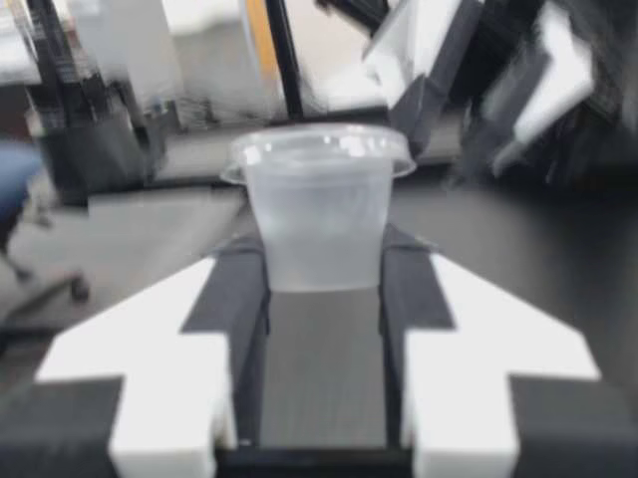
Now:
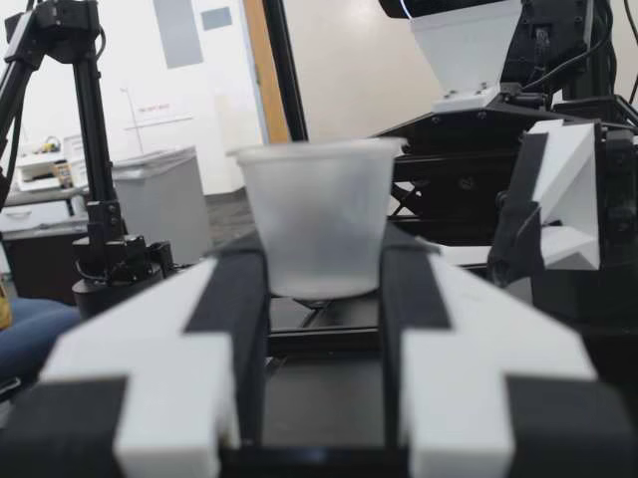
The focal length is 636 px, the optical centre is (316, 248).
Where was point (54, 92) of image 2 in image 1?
out of view
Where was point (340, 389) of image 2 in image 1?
hidden
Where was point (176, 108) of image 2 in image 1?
out of view
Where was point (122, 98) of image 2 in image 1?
out of view
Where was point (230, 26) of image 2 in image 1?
out of view
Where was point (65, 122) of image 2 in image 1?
out of view
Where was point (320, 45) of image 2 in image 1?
out of view
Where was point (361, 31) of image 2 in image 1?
out of view
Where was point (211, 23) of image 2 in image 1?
out of view
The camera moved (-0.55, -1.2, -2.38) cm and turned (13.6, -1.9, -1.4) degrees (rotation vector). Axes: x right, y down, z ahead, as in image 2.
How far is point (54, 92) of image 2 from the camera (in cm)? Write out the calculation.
In image 1: out of view, so can't triangulate
Estimated depth: about 428.2 cm
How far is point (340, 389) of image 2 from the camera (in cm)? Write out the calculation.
In image 1: hidden, so can't triangulate
Estimated depth: about 58.4 cm
